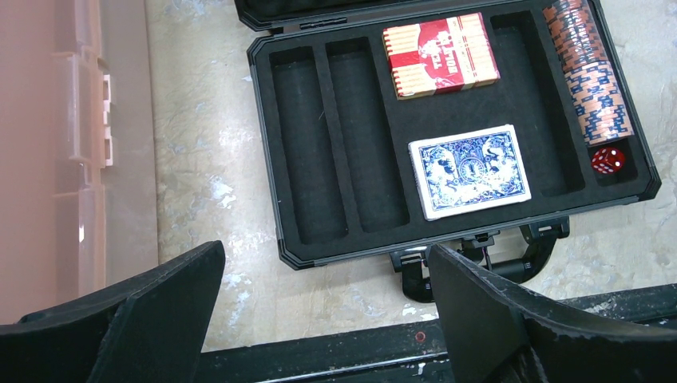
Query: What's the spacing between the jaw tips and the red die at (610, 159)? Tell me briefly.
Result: About 297 millimetres straight-line.
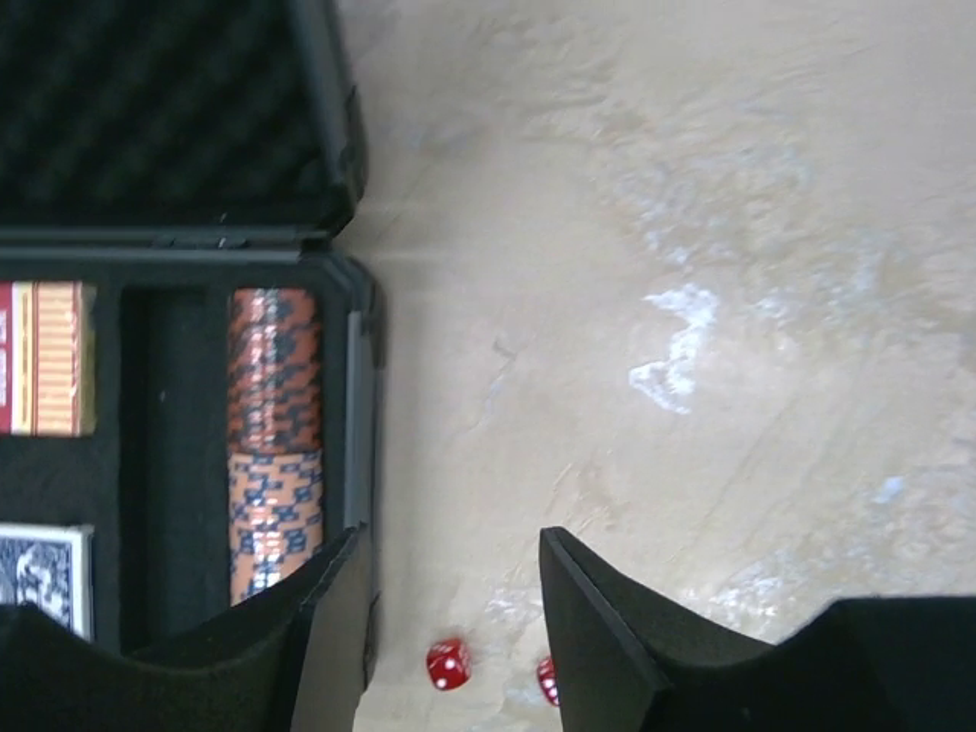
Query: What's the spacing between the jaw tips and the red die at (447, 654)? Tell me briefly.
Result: About 199 millimetres straight-line.
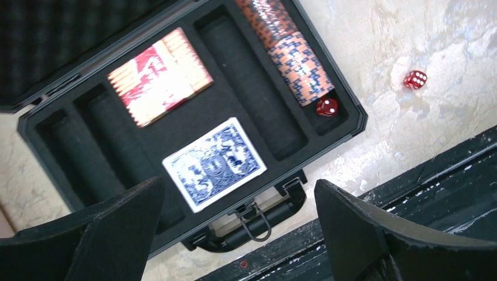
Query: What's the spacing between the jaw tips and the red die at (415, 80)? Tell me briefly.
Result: About 272 millimetres straight-line.
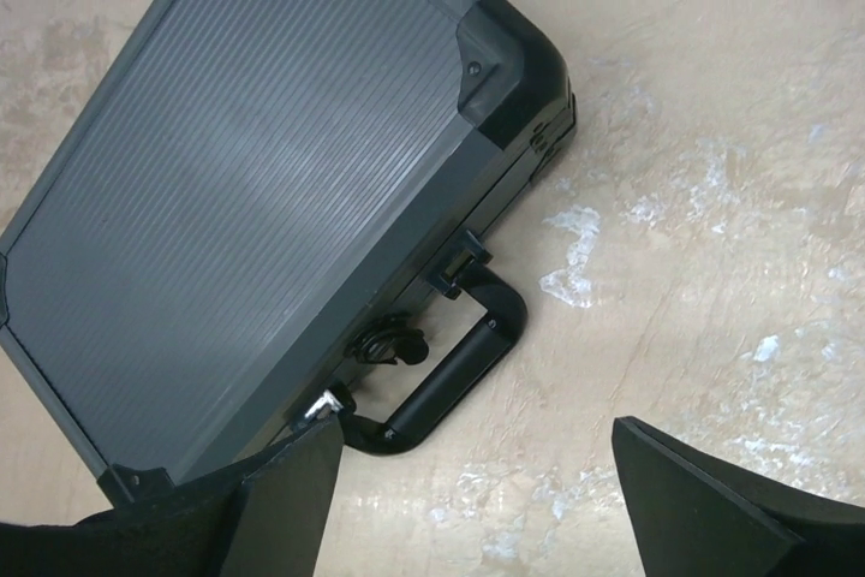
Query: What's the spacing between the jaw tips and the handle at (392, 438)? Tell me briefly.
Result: About 187 millimetres straight-line.
